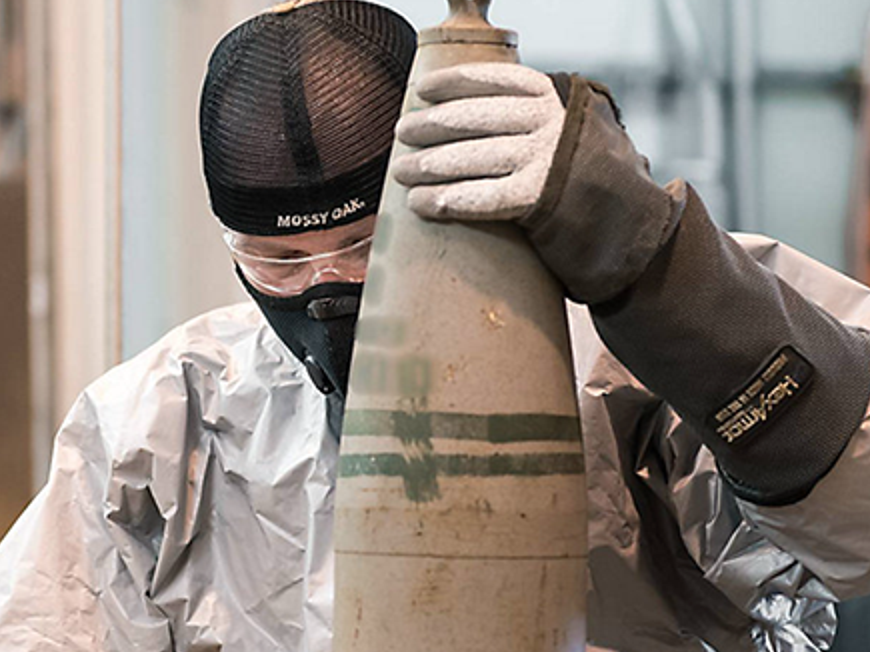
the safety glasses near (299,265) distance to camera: 1.97 m.
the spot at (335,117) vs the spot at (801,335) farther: The spot at (335,117).
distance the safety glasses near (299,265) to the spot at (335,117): 0.10 m.
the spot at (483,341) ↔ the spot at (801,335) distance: 0.23 m.
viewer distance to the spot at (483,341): 1.54 m.
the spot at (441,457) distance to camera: 1.53 m.
